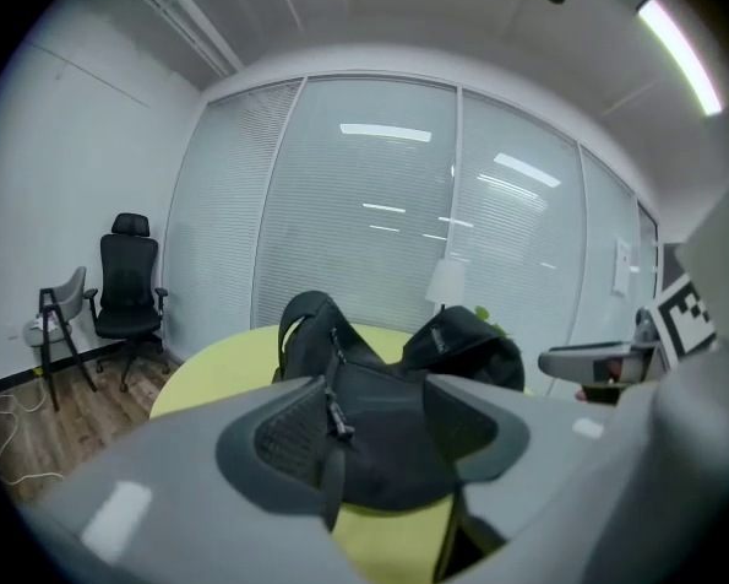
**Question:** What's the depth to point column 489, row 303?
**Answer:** About 0.934m

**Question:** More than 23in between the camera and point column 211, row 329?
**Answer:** Yes

